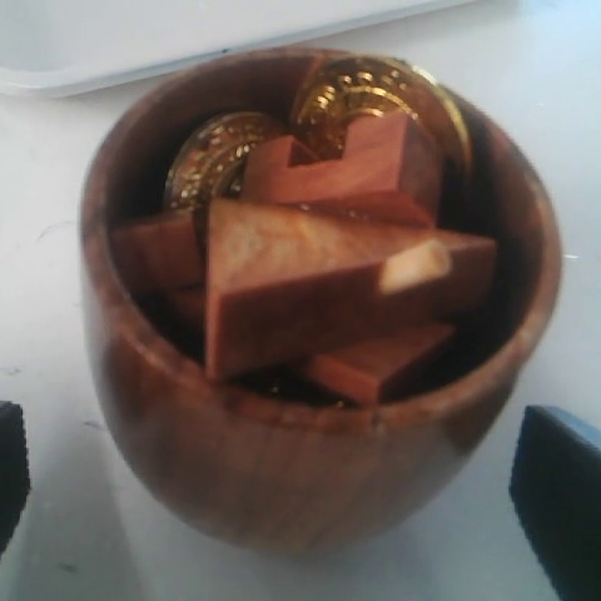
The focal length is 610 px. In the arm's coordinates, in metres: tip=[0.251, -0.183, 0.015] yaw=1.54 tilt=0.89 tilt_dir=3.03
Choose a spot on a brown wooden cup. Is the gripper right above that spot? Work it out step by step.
Brown wooden cup: at (314, 415)
Where the gripper would land: (271, 437)
Gap right in the image ~ -0.001 m
Gap up in the image ~ -0.012 m (as if seen from straight overhead; perspective puts the point's pixel above the landing spot)
Image right, in the arm's axes = (cos(yaw), sin(yaw)) = (cos(1.54), sin(1.54)) = (0.031, 1.000)
Image up, in the arm's axes = (-sin(yaw), cos(yaw)) = (-1.000, 0.031)
Move = gap right * image right + gap up * image up = -0.001 * (0.031, 1.000) + (-0.012) * (-1.000, 0.031) = (0.012, -0.001) m
Goal = tip + move = (0.251, -0.183) + (0.012, -0.001) = (0.263, -0.184) m
Length of the move = sqrt(0.012**2 + (-0.001)**2) = 0.012 m
Lined up (within 0.02 m)? 0.012 < 0.02, so yes
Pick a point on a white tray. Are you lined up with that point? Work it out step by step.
White tray: at (115, 51)
Where the gripper would land: (271, 437)
Gap right in the image ~ -0.049 m
Gap up in the image ~ 0.138 m
Image right, in the arm's axes = (cos(yaw), sin(yaw)) = (cos(1.54), sin(1.54)) = (0.031, 1.000)
Image up, in the arm's axes = (-sin(yaw), cos(yaw)) = (-1.000, 0.031)
Move = gap right * image right + gap up * image up = -0.049 * (0.031, 1.000) + 0.138 * (-1.000, 0.031) = (-0.140, -0.045) m
Goal = tip + move = (0.251, -0.183) + (-0.140, -0.045) = (0.111, -0.228) m
Length of the move = sqrt((-0.140)**2 + (-0.045)**2) = 0.147 m
Lined up (within 0.02 m)? 0.147 >= 0.02, so no
